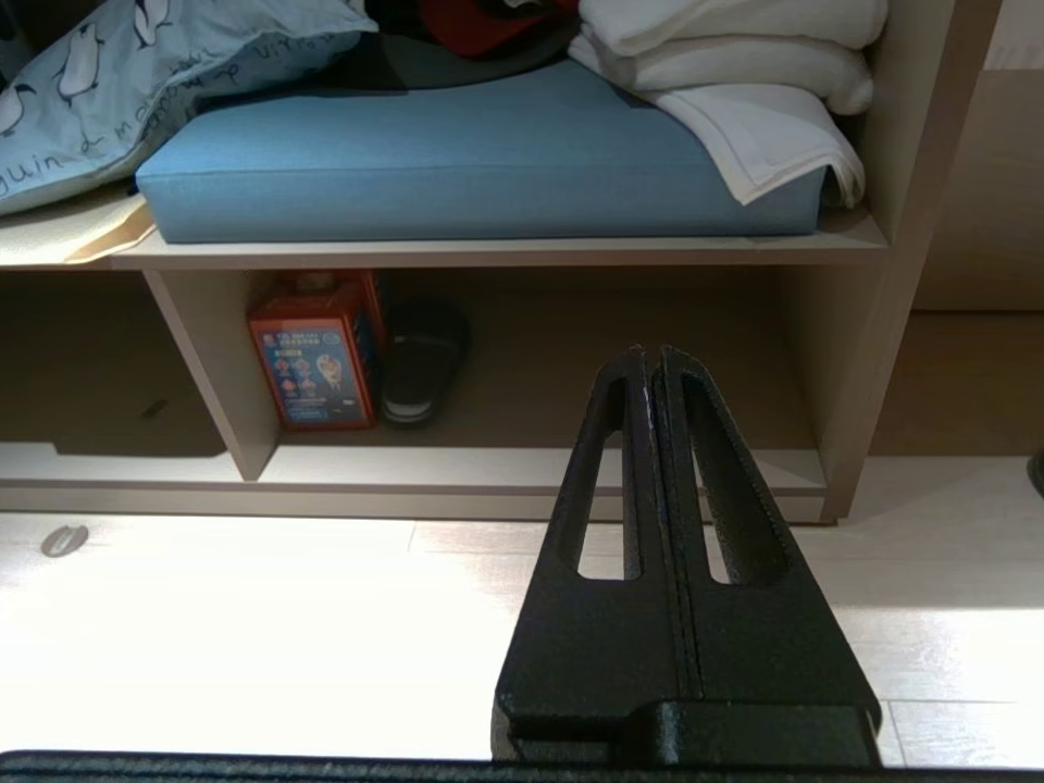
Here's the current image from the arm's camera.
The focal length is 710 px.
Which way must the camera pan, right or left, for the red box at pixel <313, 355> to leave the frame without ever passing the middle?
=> right
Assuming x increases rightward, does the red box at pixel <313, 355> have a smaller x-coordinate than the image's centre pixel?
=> yes
